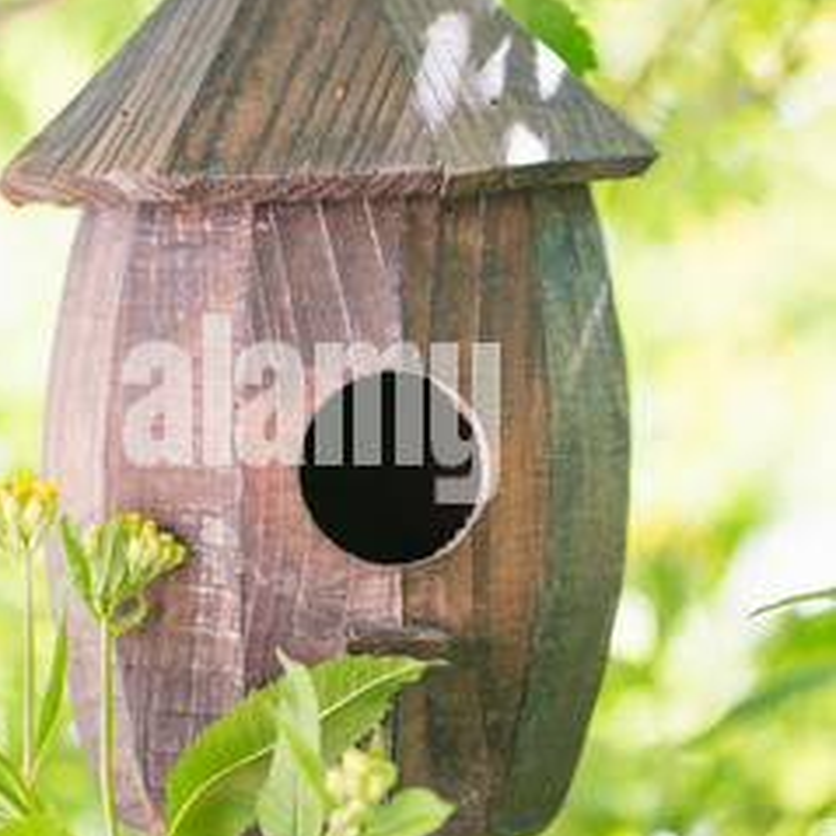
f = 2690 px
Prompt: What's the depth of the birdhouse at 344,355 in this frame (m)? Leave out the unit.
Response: 0.566

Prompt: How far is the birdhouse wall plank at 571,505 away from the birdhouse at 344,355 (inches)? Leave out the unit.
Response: 2.5

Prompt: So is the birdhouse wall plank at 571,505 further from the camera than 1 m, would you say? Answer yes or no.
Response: no

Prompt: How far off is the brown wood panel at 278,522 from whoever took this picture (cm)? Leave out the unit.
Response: 57.0

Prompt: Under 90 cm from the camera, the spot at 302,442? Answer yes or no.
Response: yes

